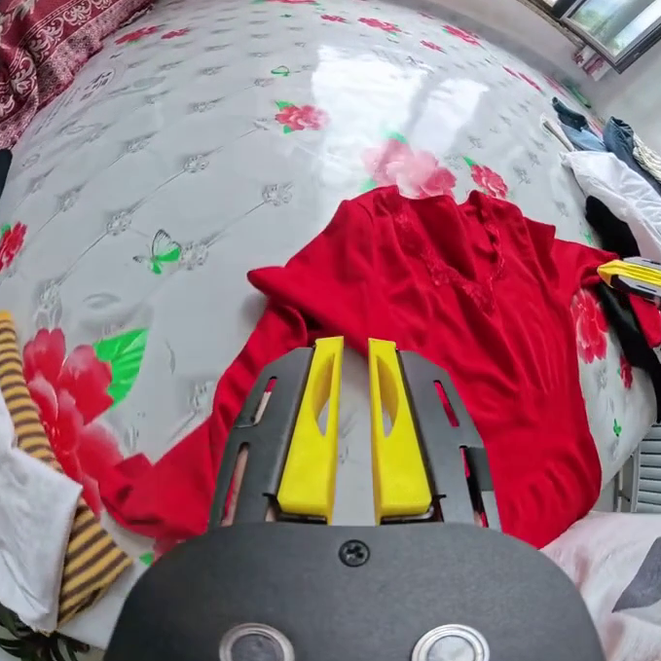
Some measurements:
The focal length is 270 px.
Straight-line distance, the point at x=315, y=151 to the point at x=389, y=542? Give it in millimetres. 352
How far is the point at x=128, y=360 away from the bed at x=211, y=128? Give it in millimetres. 284
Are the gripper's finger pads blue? No, the finger pads are yellow.
camera to the point at x=310, y=435 distance pls
Give it in millimetres. 77
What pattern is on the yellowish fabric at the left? It has dark stripes.
How far is the bed at x=211, y=128 from me, looking through this camera? Give it in millimetres. 273
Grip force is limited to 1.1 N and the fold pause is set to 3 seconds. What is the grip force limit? The grip force limit is 1.1 N.
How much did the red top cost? I can't tell the price of the red top from a photo.
